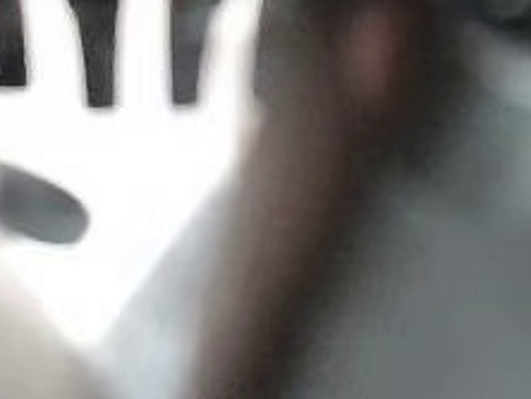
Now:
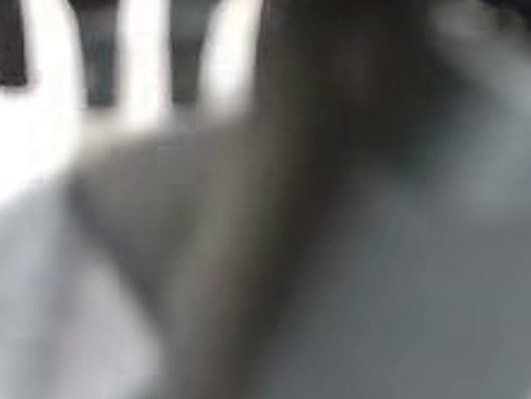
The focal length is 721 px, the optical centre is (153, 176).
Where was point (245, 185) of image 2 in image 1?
on the gripper
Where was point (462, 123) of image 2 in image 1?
on the gripper
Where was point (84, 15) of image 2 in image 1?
on the gripper
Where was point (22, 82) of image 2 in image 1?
on the gripper
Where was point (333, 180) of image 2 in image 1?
on the gripper
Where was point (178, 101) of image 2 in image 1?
on the gripper
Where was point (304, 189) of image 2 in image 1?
on the gripper
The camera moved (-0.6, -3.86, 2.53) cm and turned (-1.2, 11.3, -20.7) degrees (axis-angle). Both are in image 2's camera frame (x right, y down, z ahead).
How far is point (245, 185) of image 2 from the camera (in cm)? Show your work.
In image 1: it moves with the camera, so can't triangulate
Depth ≈ 7.3 cm
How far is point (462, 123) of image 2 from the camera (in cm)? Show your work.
In image 1: it moves with the camera, so can't triangulate
Depth ≈ 5.3 cm
